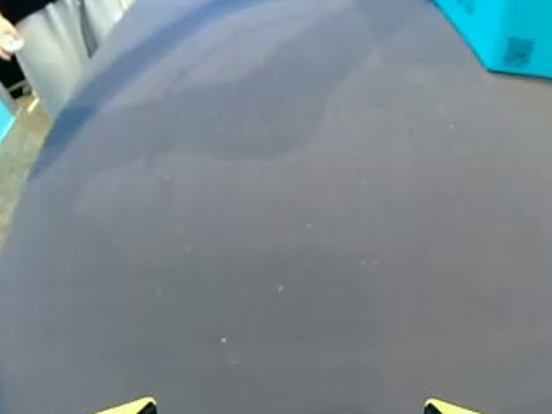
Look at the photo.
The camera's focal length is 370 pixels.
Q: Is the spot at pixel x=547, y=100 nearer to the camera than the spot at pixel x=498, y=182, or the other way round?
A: the spot at pixel x=498, y=182
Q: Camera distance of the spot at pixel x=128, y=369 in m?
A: 0.26 metres
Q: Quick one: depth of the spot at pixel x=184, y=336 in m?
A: 0.27 metres
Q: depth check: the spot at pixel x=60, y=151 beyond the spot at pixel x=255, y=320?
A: yes
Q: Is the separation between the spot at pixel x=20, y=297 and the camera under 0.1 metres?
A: no
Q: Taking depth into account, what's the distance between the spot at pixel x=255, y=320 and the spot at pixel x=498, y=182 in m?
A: 0.26 metres
